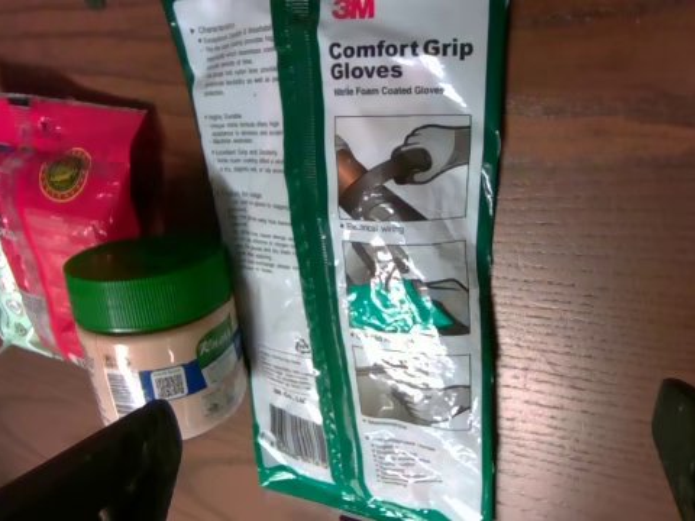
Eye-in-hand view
Measuring distance in pixels from the image's bottom edge, which of the red snack pouch or the jar is farther? Format: JSON
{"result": "the red snack pouch"}
If this image were projected onto a see-through screen, is the jar on the right or left for viewers behind the screen? Format: JSON
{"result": "right"}
Would cropping away the left half of the photo leave the jar in it? Format: JSON
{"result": "no"}
If a scanner read this picture from top to bottom, which of the red snack pouch or the jar would get scanned last? Format: JSON
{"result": "the jar"}
Suppose a robot drags the red snack pouch a little to the right. Relative to the image, is that toward the centre or away from the centre? Format: JSON
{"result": "toward the centre"}
